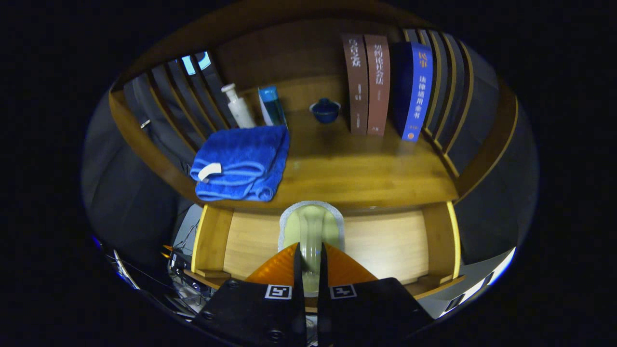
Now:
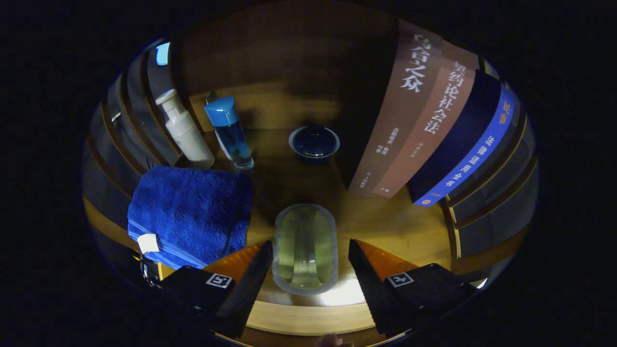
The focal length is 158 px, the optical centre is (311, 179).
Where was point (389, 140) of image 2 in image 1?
[359, 91]
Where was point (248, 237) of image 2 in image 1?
[287, 164]
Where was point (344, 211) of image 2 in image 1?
[350, 143]
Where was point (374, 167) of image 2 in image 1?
[359, 109]
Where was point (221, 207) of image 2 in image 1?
[273, 139]
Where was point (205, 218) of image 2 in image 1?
[263, 142]
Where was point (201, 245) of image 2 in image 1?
[258, 156]
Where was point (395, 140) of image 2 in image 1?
[362, 91]
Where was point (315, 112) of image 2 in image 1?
[325, 95]
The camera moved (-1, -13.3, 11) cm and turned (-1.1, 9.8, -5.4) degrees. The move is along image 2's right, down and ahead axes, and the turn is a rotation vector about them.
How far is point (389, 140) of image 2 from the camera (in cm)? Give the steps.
In image 1: (359, 91)
Lens distortion: too large to triangulate
Depth ≈ 12.9 cm
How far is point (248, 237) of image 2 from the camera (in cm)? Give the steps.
In image 1: (287, 164)
Lens distortion: too large to triangulate
Depth ≈ 17.9 cm
